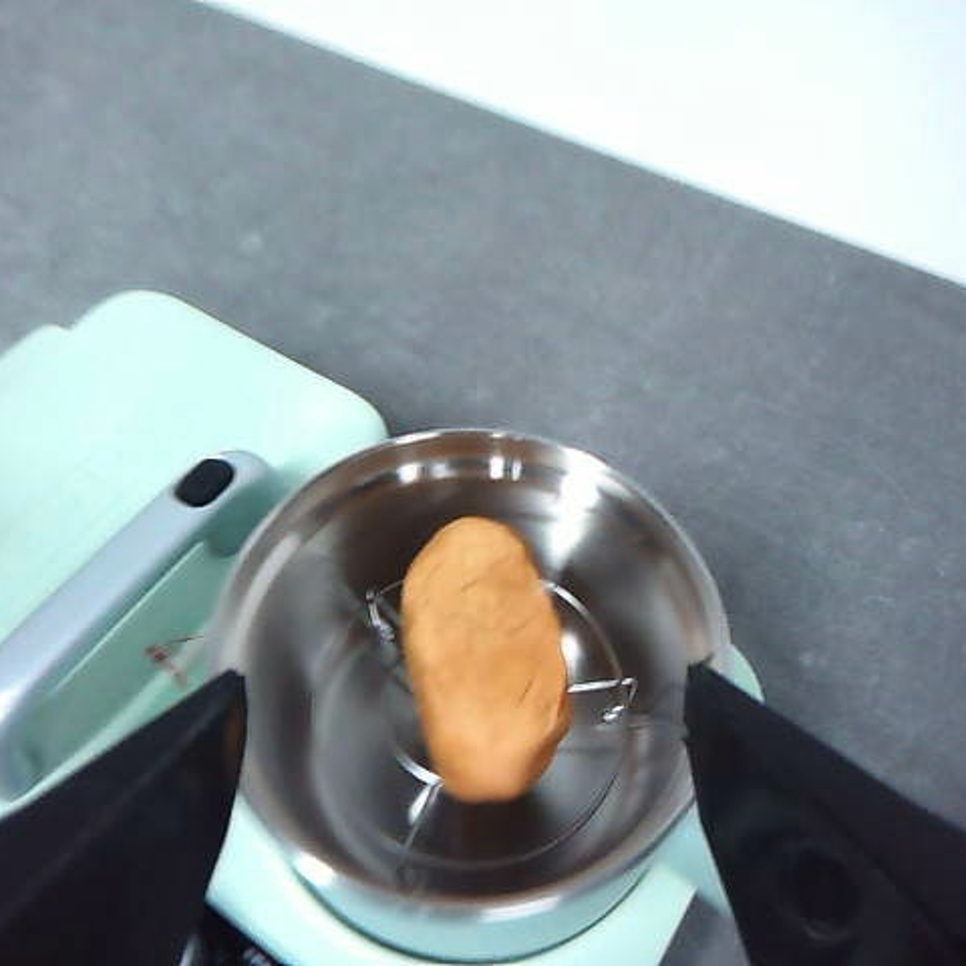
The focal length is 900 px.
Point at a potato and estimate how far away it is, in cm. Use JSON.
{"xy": [486, 655], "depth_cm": 27.1}
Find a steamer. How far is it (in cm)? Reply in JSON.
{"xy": [608, 544], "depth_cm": 29.6}
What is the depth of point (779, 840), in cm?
9.1
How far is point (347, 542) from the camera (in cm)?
31.7
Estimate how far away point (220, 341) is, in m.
0.41
